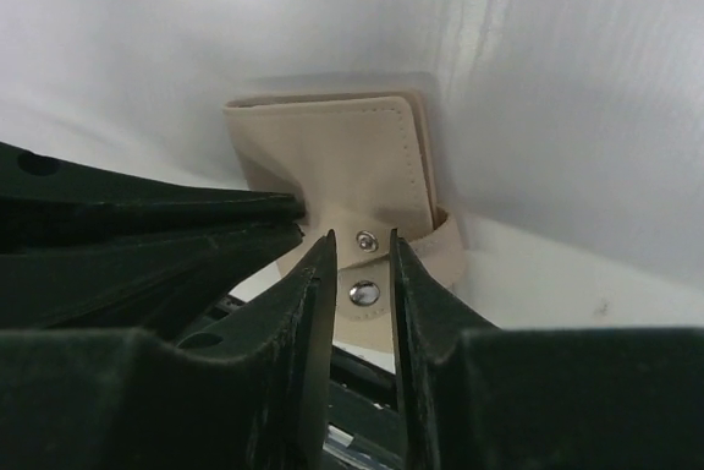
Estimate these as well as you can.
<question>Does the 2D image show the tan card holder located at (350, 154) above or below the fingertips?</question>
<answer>The tan card holder located at (350, 154) appears above the fingertips in the 2D image.</answer>
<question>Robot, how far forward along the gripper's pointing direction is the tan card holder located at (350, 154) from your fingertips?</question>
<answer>About 26 millimetres along the axis.</answer>
